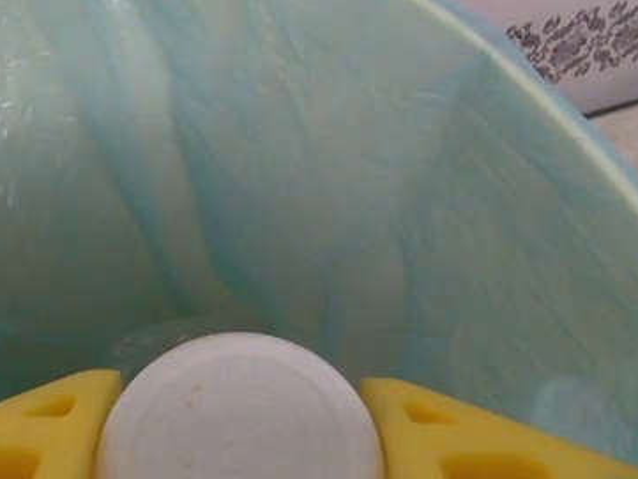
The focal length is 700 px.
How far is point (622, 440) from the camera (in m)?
0.106
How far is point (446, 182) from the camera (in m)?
0.133
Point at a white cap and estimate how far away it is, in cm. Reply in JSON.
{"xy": [241, 467], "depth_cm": 7.4}
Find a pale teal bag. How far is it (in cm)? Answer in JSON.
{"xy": [25, 110], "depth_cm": 18.5}
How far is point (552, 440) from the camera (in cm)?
7.3
